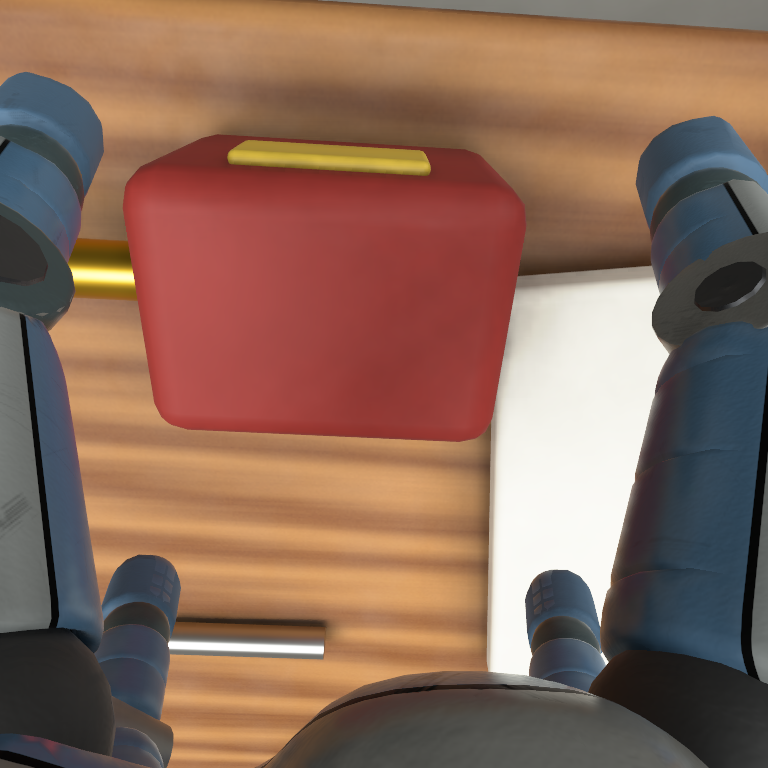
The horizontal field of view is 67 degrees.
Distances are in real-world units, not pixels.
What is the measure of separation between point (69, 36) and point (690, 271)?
0.240 meters

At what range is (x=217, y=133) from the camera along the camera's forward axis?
9.24 inches

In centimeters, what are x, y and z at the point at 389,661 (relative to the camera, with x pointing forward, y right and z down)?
(40.1, 0.4, 19.2)

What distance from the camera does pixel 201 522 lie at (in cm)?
33.8

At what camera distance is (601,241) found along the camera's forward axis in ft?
0.843

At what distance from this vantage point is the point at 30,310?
0.230 ft

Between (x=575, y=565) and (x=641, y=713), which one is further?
(x=575, y=565)

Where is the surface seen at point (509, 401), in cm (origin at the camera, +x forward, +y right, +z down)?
(25.9, 5.6, 0.8)

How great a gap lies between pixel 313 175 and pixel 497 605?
0.268m

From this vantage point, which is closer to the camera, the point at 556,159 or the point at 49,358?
the point at 49,358

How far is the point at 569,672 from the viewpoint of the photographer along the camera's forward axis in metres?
0.146

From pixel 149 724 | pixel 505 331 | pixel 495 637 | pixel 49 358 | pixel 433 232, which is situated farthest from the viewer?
pixel 495 637

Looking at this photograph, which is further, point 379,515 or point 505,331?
point 379,515

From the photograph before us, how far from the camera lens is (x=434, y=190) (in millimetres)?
164

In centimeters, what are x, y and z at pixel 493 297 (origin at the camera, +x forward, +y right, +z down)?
(17.5, 3.3, -2.6)

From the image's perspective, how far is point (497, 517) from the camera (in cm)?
30.0

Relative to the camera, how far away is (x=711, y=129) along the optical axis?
0.364 ft

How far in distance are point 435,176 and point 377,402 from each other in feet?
0.238

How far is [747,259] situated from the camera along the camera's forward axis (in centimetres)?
7.6

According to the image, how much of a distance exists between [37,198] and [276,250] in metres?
0.085

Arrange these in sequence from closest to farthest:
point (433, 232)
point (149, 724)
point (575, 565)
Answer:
1. point (149, 724)
2. point (433, 232)
3. point (575, 565)

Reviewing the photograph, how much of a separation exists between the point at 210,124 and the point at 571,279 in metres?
0.159

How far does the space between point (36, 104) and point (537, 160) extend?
7.51 inches
